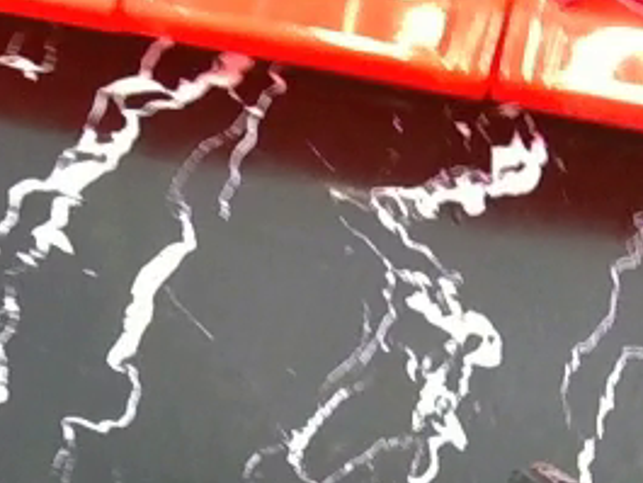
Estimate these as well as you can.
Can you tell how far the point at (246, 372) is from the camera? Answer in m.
0.266 m.

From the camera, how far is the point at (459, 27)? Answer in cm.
29.5 cm.

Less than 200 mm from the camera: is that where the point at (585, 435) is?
No.

